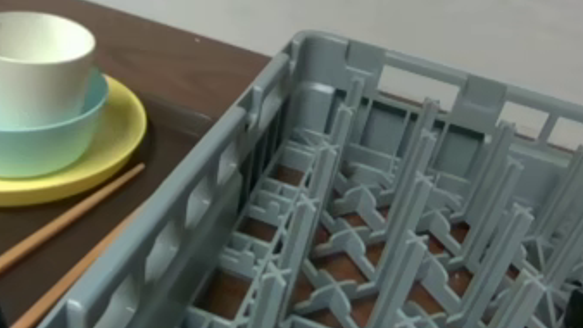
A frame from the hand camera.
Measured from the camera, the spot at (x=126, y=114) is 0.44 metres away.
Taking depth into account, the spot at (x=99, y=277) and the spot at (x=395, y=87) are 0.40 metres apart.
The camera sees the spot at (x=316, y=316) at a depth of 0.31 metres.
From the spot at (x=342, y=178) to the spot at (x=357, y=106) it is 0.06 metres.
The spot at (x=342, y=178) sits 0.43 metres from the camera.
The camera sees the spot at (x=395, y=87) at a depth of 0.54 metres.
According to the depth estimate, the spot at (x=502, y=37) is 0.55 metres from the camera.
